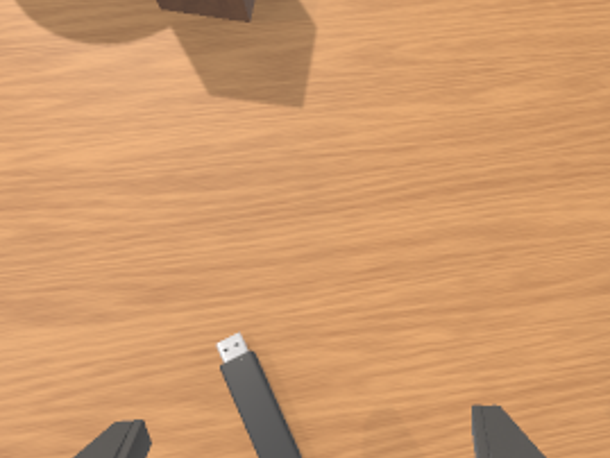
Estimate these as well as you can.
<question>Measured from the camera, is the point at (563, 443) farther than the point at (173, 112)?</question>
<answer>Nope</answer>
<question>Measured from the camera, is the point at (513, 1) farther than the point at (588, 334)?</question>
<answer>Yep</answer>
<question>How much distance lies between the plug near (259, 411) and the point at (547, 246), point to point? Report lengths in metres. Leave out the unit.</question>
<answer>0.111</answer>
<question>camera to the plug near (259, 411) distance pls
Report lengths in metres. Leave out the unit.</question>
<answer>0.192</answer>
